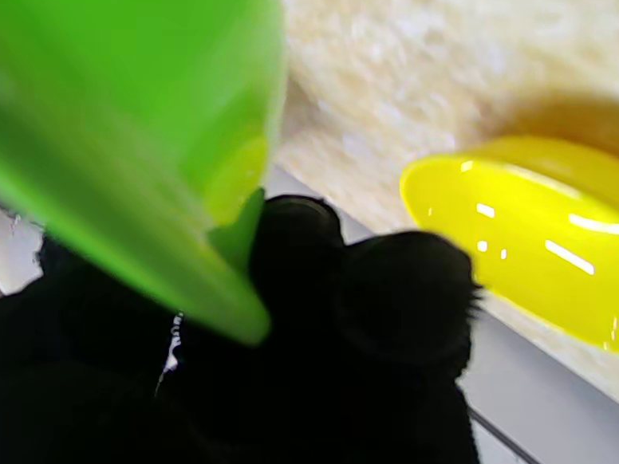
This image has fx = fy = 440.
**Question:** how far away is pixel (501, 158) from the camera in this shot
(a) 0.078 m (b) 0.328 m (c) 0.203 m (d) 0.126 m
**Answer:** (c)

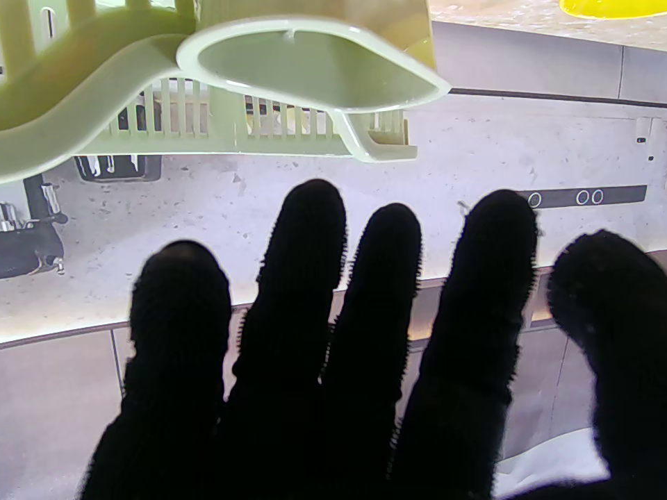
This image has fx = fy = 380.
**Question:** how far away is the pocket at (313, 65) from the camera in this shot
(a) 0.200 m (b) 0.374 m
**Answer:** (a)

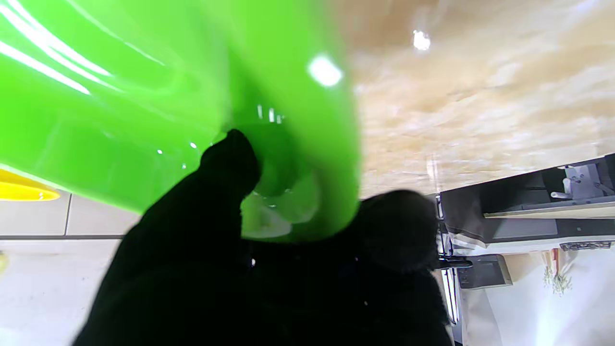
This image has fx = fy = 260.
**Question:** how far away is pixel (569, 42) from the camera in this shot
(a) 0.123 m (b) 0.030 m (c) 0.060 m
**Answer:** (a)

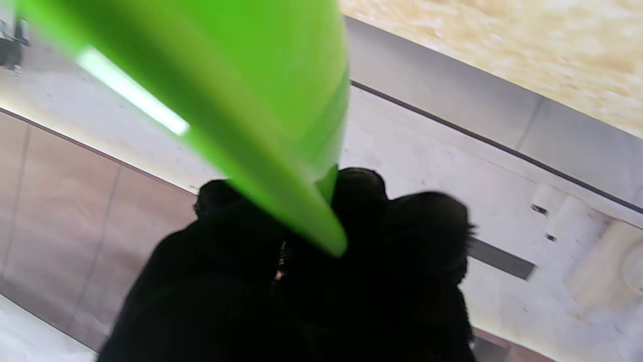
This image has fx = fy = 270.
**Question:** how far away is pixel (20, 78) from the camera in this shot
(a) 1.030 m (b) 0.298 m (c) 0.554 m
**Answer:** (c)

